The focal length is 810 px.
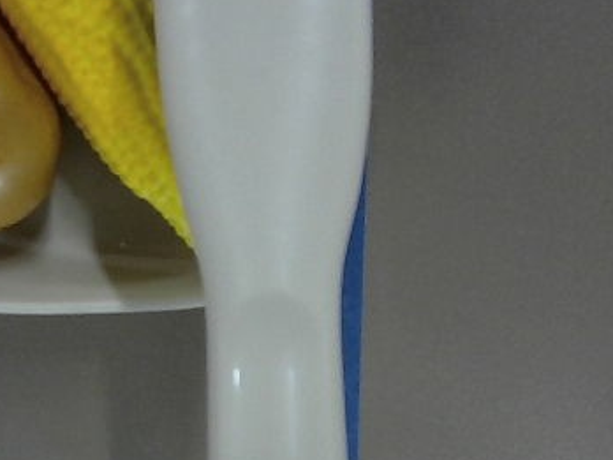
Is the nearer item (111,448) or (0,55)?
(0,55)

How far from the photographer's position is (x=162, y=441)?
25.2cm

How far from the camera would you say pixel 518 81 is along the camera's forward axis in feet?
0.775

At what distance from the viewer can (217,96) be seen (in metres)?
0.133

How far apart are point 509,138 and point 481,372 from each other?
6.9 cm

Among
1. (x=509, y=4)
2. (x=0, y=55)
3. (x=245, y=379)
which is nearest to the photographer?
(x=245, y=379)

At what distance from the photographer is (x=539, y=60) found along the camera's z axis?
0.773 ft

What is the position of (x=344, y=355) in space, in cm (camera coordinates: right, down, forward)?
(1.1, 3.8, 24.8)

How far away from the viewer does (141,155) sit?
19.5 cm

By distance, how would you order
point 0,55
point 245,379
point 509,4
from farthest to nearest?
1. point 509,4
2. point 0,55
3. point 245,379

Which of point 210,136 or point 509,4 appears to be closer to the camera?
point 210,136

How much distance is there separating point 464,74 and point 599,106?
38 mm

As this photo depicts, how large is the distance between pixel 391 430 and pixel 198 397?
6.0cm

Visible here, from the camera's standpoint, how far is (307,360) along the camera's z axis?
0.438 feet

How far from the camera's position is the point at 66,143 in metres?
0.232

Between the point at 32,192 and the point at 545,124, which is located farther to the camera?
the point at 545,124

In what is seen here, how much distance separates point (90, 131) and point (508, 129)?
0.384ft

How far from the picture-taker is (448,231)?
242mm

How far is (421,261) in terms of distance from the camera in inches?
9.60

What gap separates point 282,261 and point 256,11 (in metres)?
0.041

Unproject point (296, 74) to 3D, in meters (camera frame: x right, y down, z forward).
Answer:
(-0.002, -0.025, 0.134)

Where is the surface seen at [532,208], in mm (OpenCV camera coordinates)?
(64, -6, 242)

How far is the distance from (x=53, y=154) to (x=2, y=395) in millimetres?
91
